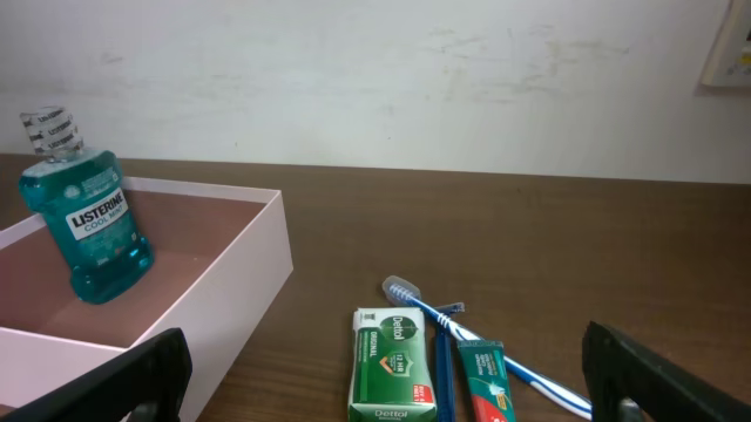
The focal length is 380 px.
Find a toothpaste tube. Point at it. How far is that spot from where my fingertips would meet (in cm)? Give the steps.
Where the fingertips would meet: pixel (371, 349), depth ≈ 9.5 cm
Toothpaste tube: pixel (481, 352), depth ≈ 28.0 cm
Ahead = object depth - fingertip depth = 28.0 - 9.5 = 18.5 cm
Right of the fingertips ≈ 8.1 cm
Down from the fingertips ≈ 7.1 cm
Total distance = √(ahead² + right² + down²) = √(18.5² + 8.1² + 7.1²) = 21.4 cm
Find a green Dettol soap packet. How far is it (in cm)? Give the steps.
Location: (392, 396)
Edge pixels: (354, 365), (426, 365)
Span in the image = 426 - 354 = 72 px
Real span ≈ 4.9 cm
Depth = focal length × real span / span in the image = 380 × 4.9 / 72 = 25.9 cm
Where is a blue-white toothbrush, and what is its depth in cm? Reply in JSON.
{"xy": [403, 293], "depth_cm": 33.1}
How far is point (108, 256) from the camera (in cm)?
34.7
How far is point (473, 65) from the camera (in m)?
0.542
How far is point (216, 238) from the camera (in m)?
0.383
